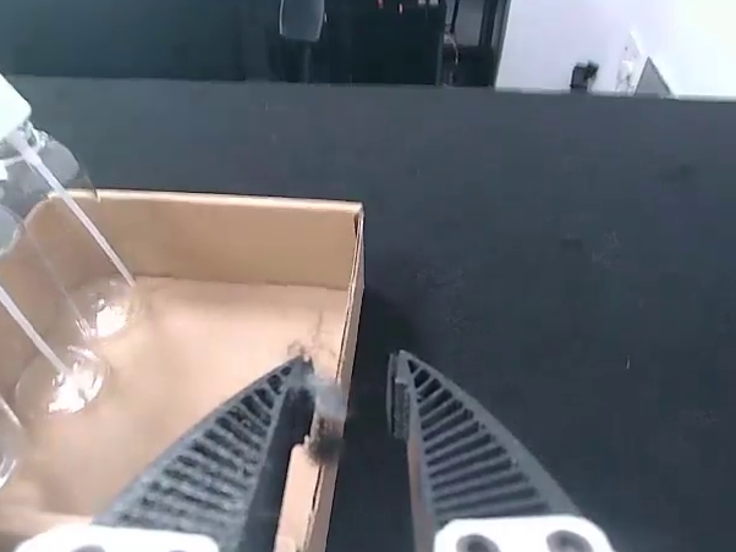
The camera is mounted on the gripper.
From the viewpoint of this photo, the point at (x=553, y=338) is 250 mm away.
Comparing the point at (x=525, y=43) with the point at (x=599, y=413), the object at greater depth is the point at (x=525, y=43).
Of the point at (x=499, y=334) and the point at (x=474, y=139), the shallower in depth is the point at (x=499, y=334).
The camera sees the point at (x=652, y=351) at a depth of 244 mm.
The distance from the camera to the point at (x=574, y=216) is 301 mm.
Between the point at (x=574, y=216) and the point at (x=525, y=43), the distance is 1575 mm.
